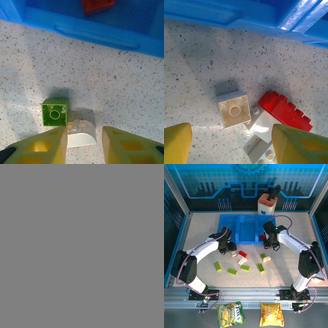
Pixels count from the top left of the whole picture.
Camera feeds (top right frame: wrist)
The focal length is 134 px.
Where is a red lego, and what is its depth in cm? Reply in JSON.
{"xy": [285, 112], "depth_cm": 14.8}
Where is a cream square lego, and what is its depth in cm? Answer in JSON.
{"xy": [233, 109], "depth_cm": 14.2}
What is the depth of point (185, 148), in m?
0.08
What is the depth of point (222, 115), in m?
0.14
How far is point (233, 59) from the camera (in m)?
0.15
